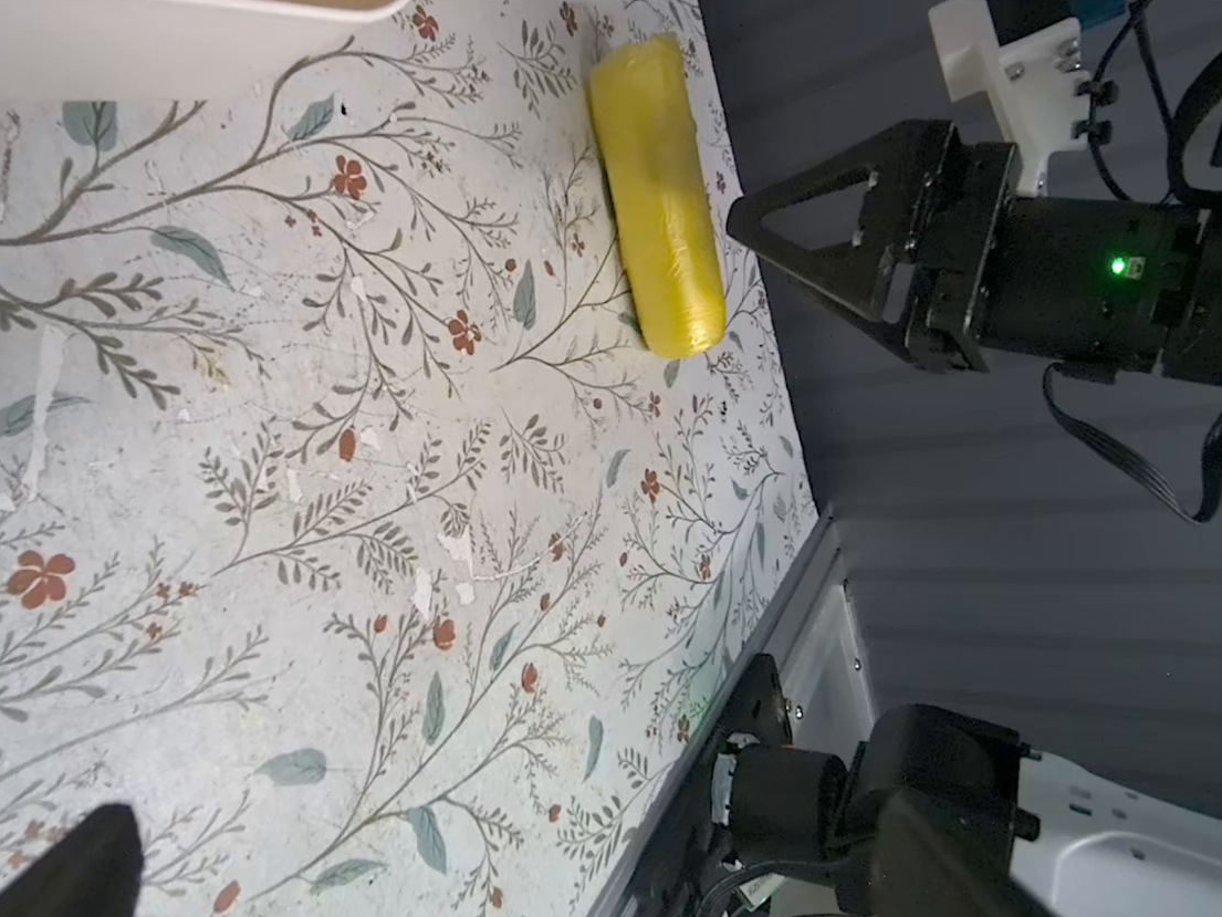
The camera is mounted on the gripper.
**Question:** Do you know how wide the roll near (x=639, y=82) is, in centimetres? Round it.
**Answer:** about 5 centimetres

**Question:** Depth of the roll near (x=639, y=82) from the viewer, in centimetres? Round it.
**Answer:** about 39 centimetres

